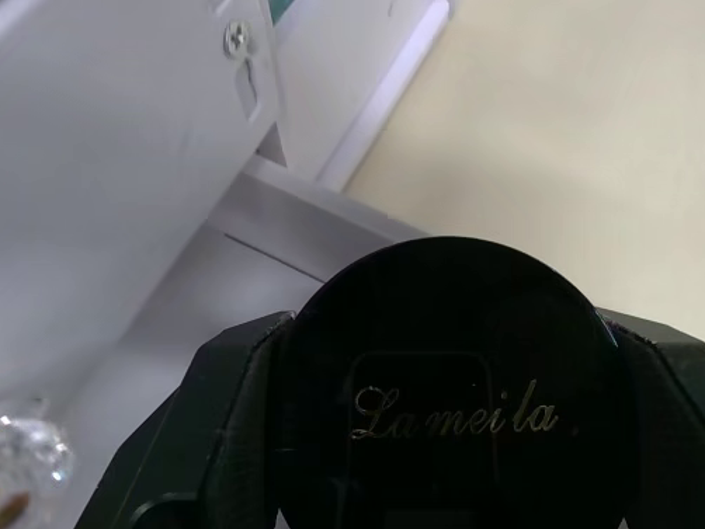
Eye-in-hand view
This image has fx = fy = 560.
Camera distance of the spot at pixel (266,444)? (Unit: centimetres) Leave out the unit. 7.5
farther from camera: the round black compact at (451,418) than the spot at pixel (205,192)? no
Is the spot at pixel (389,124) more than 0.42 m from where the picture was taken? no
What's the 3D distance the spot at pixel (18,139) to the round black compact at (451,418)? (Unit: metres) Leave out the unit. 0.062
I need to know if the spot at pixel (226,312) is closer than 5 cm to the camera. no
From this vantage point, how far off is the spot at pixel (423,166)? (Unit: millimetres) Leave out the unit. 185
